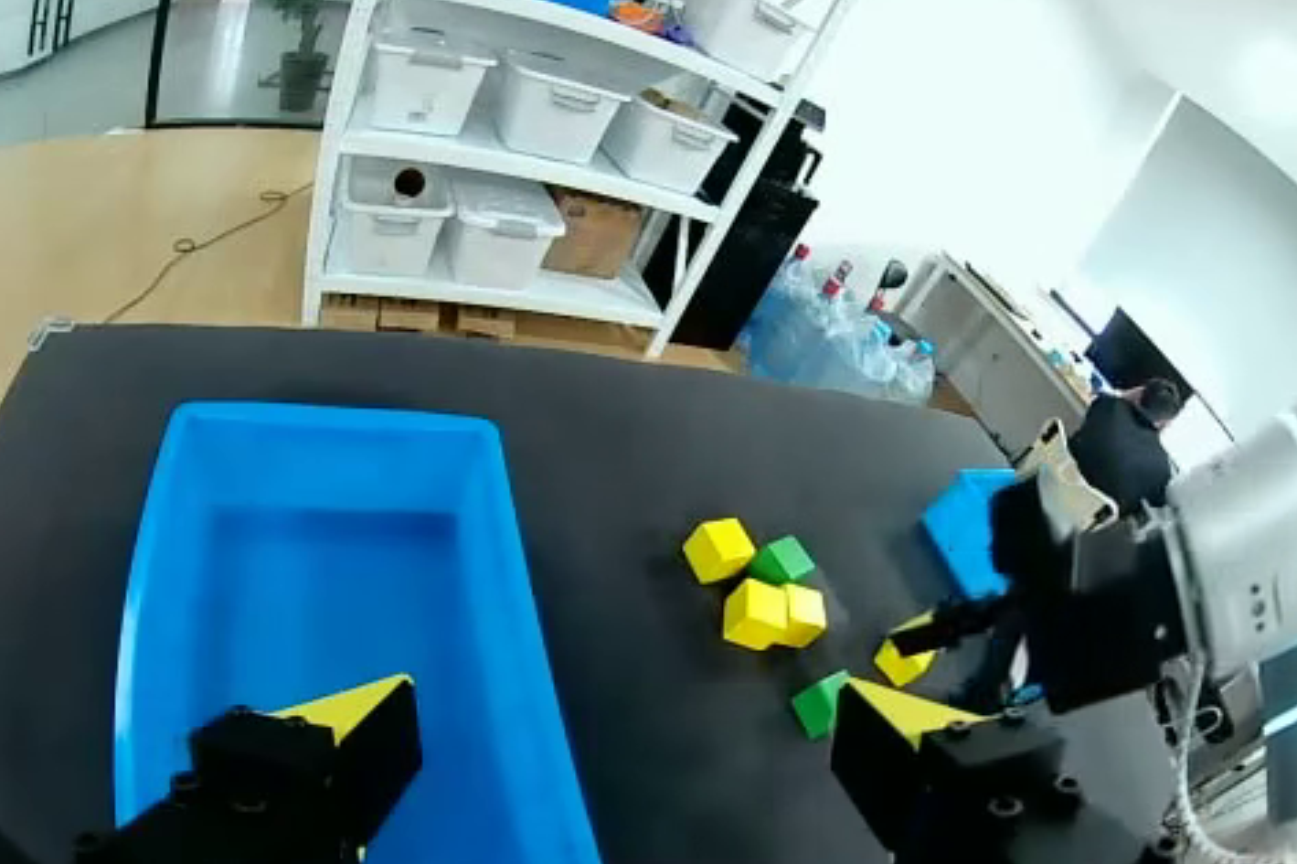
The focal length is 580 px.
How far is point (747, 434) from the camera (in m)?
0.52
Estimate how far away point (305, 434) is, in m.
0.25
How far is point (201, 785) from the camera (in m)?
0.06
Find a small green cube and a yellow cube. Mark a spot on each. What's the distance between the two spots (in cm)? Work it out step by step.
Small green cube: at (813, 709), depth ≈ 31.8 cm
Yellow cube: at (717, 547), depth ≈ 36.4 cm
Offset across the image ≈ 11.1 cm
Depth offset = 36.4 - 31.8 = 4.6 cm
Distance = √(offset across the image² + depth offset²) = √(11.1² + 4.6²) = 12.0 cm
